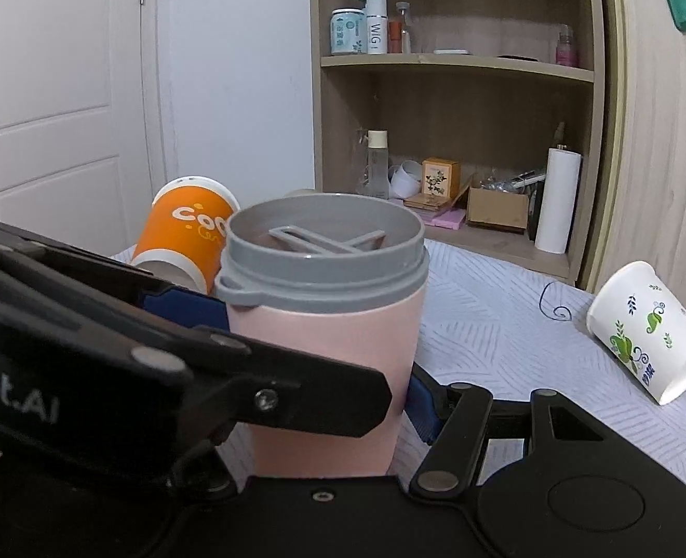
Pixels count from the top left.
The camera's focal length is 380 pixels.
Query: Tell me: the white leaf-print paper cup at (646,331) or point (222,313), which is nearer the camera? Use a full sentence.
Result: Between the white leaf-print paper cup at (646,331) and point (222,313), the one closer to the camera is point (222,313).
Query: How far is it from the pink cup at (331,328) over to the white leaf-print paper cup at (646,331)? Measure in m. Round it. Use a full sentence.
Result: In the real scene, the pink cup at (331,328) and the white leaf-print paper cup at (646,331) are separated by 0.21 m, point to point.
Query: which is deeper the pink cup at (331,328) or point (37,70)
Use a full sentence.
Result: In this photo, of the pink cup at (331,328) and point (37,70), the more distant one is point (37,70).
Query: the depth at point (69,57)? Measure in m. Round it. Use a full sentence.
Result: Point (69,57) lies at roughly 0.83 m from the camera.
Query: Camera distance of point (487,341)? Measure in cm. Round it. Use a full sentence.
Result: Point (487,341) sits 24 cm from the camera.
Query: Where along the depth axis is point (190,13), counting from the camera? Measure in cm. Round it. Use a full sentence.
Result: The camera sees point (190,13) at a depth of 103 cm.
